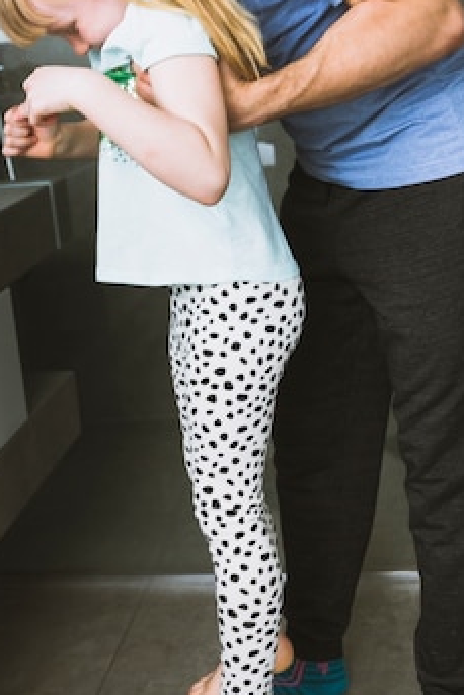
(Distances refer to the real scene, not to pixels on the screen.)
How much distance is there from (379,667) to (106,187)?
0.93 m

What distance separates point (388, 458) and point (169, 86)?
3.97 ft

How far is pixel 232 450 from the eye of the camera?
4.85ft

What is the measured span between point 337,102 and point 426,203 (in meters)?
0.19

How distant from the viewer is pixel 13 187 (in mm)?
2173

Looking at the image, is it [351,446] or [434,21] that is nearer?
[434,21]

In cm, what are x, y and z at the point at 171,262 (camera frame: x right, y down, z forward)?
(-7, -10, 139)

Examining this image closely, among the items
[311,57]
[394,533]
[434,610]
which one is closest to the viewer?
[311,57]

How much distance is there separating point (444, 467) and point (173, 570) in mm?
859

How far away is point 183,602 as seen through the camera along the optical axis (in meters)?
2.16

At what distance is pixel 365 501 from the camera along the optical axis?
5.85ft

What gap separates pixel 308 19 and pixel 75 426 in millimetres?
1109

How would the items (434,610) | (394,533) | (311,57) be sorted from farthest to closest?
(394,533) → (434,610) → (311,57)

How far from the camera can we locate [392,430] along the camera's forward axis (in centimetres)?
232

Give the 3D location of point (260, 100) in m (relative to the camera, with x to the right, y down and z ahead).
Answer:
(0.03, -0.27, 1.30)

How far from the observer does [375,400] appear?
1.71 meters

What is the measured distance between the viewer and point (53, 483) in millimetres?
2348

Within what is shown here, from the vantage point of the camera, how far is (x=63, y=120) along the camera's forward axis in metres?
2.19

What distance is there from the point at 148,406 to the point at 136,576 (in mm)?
316

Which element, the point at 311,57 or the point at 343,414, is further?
the point at 343,414

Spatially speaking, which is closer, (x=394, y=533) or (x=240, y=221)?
(x=240, y=221)

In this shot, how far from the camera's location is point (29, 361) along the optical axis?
224 cm

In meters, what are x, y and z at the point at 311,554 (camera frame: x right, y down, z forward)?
(0.12, 0.31, 1.81)
